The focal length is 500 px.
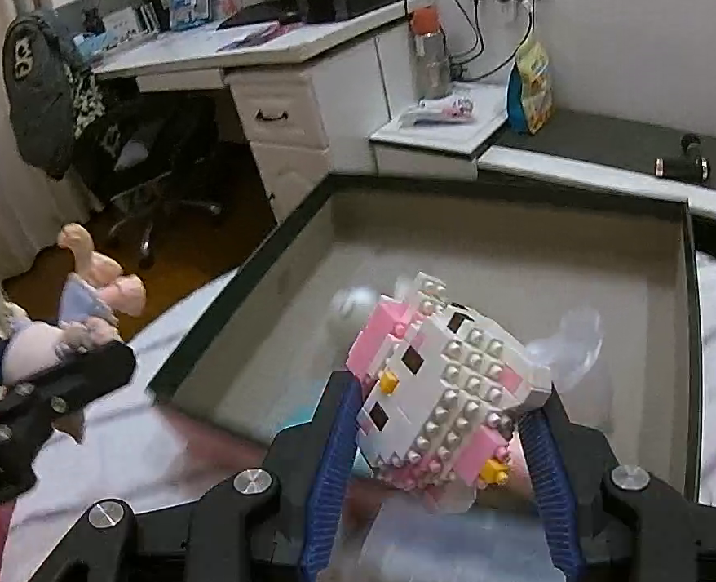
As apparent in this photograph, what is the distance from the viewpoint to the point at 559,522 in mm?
75

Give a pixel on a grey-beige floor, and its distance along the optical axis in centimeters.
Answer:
[629, 395], 24.9 centimeters

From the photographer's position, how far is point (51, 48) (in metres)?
1.378

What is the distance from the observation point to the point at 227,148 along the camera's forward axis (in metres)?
2.329

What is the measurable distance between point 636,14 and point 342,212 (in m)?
1.040

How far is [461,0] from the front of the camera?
3.965 feet

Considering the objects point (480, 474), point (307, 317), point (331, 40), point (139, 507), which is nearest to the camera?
point (480, 474)

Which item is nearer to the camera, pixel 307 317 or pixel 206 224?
pixel 307 317

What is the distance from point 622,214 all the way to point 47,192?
2.596 metres

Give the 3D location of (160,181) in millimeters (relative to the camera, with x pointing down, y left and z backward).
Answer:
(-424, 812, -1898)

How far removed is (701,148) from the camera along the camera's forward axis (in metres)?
0.955

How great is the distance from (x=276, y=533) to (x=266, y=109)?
1236 millimetres

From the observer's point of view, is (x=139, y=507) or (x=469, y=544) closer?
(x=469, y=544)

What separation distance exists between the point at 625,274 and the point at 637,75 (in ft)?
3.388

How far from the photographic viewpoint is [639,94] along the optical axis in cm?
106.7

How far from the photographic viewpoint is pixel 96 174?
65.57 inches

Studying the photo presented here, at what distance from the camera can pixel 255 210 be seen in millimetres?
1963

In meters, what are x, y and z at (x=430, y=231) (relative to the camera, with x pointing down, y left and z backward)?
(-0.047, -0.057, -0.390)
